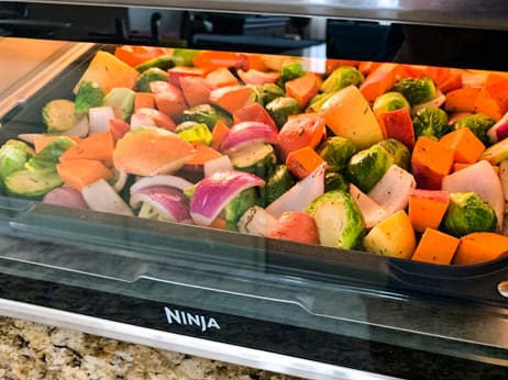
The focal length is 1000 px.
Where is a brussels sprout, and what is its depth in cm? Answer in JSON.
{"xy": [337, 219], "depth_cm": 58.9}
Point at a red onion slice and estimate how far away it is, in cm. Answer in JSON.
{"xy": [219, 193], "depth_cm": 60.2}
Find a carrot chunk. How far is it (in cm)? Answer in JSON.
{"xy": [83, 172], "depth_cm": 62.7}
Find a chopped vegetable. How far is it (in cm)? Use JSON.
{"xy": [151, 152], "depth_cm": 62.3}
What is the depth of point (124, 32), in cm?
49.6
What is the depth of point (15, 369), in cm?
62.6
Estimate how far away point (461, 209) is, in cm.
59.3
